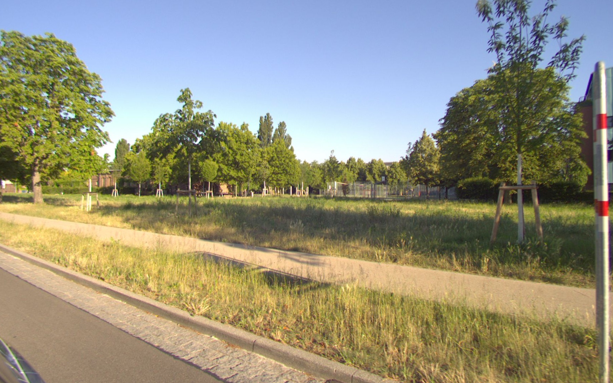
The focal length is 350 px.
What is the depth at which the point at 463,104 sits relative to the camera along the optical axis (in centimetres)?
2769

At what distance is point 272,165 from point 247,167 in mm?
10959

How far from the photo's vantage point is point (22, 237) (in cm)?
1032

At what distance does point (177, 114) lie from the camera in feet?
48.2

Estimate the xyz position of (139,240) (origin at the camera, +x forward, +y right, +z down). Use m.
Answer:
(10.10, -4.82, 1.38)

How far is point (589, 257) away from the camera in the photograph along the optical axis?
6087mm

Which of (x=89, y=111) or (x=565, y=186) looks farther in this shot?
(x=565, y=186)

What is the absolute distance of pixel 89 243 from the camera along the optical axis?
9020 mm

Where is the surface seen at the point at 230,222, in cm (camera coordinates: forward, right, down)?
(1184, -257, 102)

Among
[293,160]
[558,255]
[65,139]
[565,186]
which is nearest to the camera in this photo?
[558,255]

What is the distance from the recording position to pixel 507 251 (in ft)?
22.4

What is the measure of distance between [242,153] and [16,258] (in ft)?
135

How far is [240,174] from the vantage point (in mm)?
49058

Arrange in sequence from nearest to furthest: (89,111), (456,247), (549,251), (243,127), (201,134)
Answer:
(549,251) → (456,247) → (201,134) → (89,111) → (243,127)

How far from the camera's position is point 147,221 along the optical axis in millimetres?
14390

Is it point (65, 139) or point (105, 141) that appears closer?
point (65, 139)

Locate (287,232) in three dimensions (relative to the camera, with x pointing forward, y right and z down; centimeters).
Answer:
(1076, -57, 120)

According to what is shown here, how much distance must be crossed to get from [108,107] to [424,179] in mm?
35175

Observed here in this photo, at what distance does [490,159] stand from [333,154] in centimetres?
1571

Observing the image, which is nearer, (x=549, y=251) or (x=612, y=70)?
(x=612, y=70)

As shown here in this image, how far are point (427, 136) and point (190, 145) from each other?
37.9 meters

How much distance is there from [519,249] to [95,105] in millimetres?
29357

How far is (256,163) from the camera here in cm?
5068
